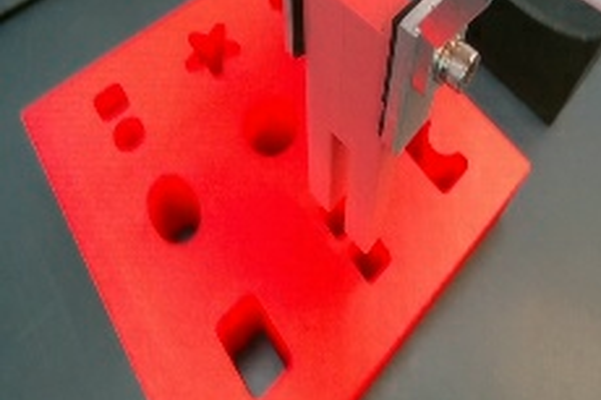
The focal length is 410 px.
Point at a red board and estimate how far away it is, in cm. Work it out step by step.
Pixel: (176, 163)
Edge pixels: (58, 86), (396, 346)
Apparent span = sqrt((396 - 58)**2 + (346 - 86)**2) = 426 px
Physical span ~ 24.2 cm
Distance from the camera = focal length * physical span / apparent span = 410 * 24.2 / 426 = 23.3 cm
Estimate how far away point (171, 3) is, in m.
0.37
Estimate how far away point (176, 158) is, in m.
0.25
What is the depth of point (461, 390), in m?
0.24
